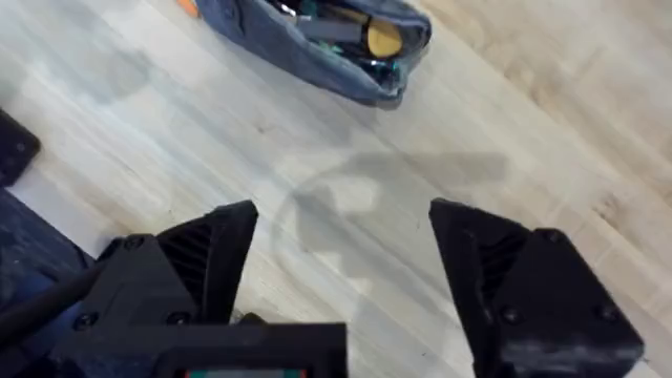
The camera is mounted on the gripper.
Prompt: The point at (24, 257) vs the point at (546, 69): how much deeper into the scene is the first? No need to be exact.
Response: 0.91 m.

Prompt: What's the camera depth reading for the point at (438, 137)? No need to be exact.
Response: 0.42 m.

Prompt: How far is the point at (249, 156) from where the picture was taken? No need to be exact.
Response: 0.42 m.

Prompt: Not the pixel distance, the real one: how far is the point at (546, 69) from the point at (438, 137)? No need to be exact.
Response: 0.13 m.

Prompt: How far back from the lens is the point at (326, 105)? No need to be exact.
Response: 0.42 m.

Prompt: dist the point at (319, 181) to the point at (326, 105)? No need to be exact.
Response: 0.08 m.

